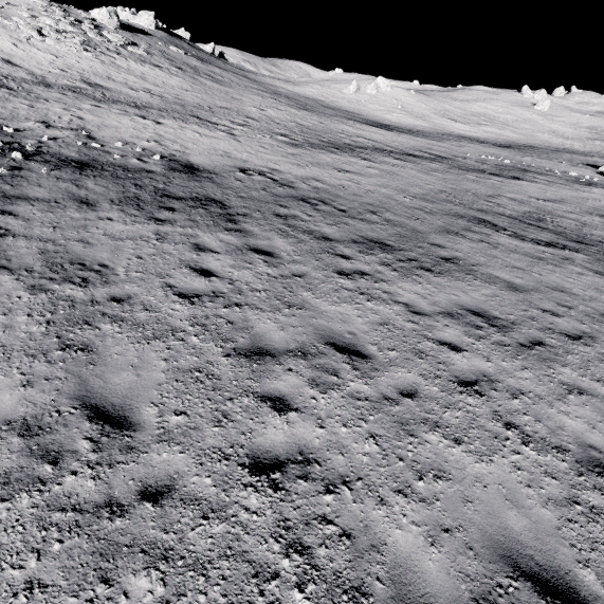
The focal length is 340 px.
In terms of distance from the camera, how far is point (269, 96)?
42.7m

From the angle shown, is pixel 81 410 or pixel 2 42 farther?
pixel 2 42

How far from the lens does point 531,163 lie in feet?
115

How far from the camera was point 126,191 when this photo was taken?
37.9 ft

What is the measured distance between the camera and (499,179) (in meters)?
24.8

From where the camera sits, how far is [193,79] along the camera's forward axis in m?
38.7

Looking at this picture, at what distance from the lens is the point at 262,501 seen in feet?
13.4

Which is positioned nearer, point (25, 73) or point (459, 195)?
point (459, 195)

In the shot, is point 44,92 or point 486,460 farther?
point 44,92

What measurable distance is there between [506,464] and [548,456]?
845mm

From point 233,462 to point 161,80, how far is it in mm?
40672

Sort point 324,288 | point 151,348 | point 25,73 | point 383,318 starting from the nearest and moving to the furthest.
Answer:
point 151,348 → point 383,318 → point 324,288 → point 25,73

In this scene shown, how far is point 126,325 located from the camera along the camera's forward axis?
6219 mm

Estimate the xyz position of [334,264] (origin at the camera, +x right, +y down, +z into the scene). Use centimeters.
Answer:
(92, -104, 954)

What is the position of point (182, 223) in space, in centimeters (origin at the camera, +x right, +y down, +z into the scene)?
(-360, -235, 1019)

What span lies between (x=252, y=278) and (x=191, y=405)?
387 cm

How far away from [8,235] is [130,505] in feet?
25.2

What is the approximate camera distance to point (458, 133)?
56662 mm

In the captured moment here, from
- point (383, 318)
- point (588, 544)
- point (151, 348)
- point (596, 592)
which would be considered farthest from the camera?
point (383, 318)

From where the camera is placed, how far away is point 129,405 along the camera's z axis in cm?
486

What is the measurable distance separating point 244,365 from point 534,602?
15.3ft

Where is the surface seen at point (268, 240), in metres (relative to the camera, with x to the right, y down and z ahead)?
(-1.02, -1.84, 10.17)

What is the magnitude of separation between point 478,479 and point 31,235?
417 inches
